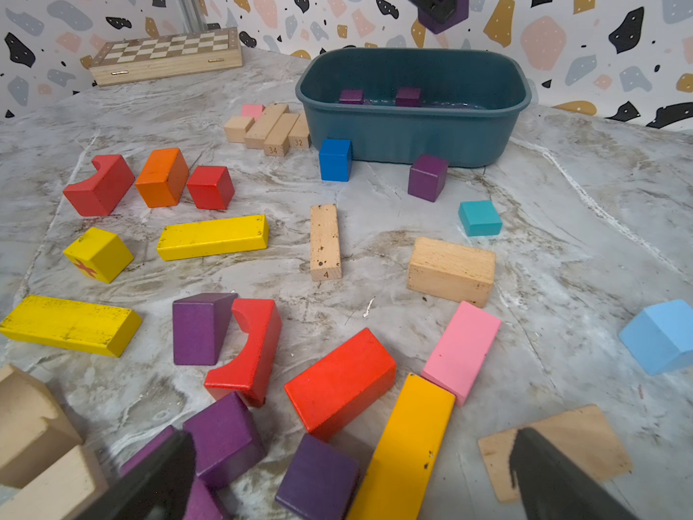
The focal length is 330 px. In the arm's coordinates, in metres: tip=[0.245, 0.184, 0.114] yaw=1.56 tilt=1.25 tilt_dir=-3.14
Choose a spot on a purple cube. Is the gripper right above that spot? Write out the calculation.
Purple cube: pixel (321, 477)
Spot straight below the gripper: (365, 510)
Offset right in the picture ≈ -0.020 m
Offset up in the picture ≈ 0.010 m
Picture right, in the arm's axes = (cos(yaw), sin(yaw)) = (cos(1.56), sin(1.56)) = (0.011, 1.000)
Picture up, in the arm's axes = (-sin(yaw), cos(yaw)) = (-1.000, 0.011)
Move = offset right × picture right + offset up × picture up = -0.020 × (0.011, 1.000) + 0.010 × (-1.000, 0.011) = (-0.010, -0.020) m
Goal = tip + move = (0.245, 0.184) + (-0.010, -0.020) = (0.235, 0.164) m
Distance to move = √((-0.010)² + (-0.020)²) = 0.022 m
Lined up (within 0.02 m)? 0.022 ≥ 0.02, so no
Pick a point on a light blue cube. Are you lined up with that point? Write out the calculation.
Light blue cube: pixel (666, 337)
Spot straight below the gripper: (365, 510)
Offset right in the picture ≈ 0.179 m
Offset up in the picture ≈ 0.075 m
Picture right, in the arm's axes = (cos(yaw), sin(yaw)) = (cos(1.56), sin(1.56)) = (0.011, 1.000)
Picture up, in the arm's axes = (-sin(yaw), cos(yaw)) = (-1.000, 0.011)
Move = offset right × picture right + offset up × picture up = 0.179 × (0.011, 1.000) + 0.075 × (-1.000, 0.011) = (-0.073, 0.180) m
Goal = tip + move = (0.245, 0.184) + (-0.073, 0.180) = (0.172, 0.364) m
Distance to move = √((-0.073)² + 0.180²) = 0.194 m
Lined up (within 0.02 m)? 0.194 ≥ 0.02, so no
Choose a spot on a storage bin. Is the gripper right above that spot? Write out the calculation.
Storage bin: pixel (473, 83)
Spot straight below the gripper: (365, 510)
Offset right in the picture ≈ 0.147 m
Offset up in the picture ≈ 0.418 m
Picture right, in the arm's axes = (cos(yaw), sin(yaw)) = (cos(1.56), sin(1.56)) = (0.011, 1.000)
Picture up, in the arm's axes = (-sin(yaw), cos(yaw)) = (-1.000, 0.011)
Move = offset right × picture right + offset up × picture up = 0.147 × (0.011, 1.000) + 0.418 × (-1.000, 0.011) = (-0.416, 0.152) m
Goal = tip + move = (0.245, 0.184) + (-0.416, 0.152) = (-0.171, 0.336) m
Distance to move = √((-0.416)² + 0.152²) = 0.443 m
Lined up (within 0.02 m)? 0.443 ≥ 0.02, so no
